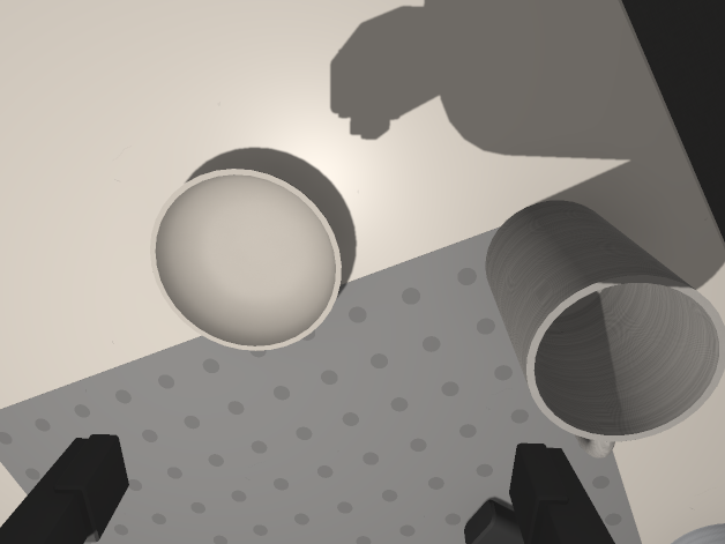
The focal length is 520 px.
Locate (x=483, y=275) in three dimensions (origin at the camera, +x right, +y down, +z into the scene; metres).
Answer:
(0.070, 0.002, 0.305)

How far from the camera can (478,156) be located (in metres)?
0.280

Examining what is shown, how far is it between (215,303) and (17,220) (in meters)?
0.129

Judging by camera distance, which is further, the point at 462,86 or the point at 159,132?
the point at 159,132

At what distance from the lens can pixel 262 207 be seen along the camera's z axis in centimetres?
29.5

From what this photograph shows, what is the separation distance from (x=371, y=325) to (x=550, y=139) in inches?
5.77

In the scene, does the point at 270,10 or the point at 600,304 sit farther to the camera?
the point at 600,304

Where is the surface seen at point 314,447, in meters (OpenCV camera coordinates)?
(-0.033, 0.121, 0.360)

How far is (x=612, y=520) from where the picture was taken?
1.197 feet

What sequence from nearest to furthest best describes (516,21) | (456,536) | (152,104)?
1. (516,21)
2. (152,104)
3. (456,536)

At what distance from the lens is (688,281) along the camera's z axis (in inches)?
11.70

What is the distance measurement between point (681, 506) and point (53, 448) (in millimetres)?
443

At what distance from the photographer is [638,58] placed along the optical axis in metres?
0.257

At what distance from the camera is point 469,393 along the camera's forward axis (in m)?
0.335

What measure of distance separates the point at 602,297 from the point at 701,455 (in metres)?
0.142

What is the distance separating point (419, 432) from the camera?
34.9cm

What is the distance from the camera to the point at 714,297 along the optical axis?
0.983 feet
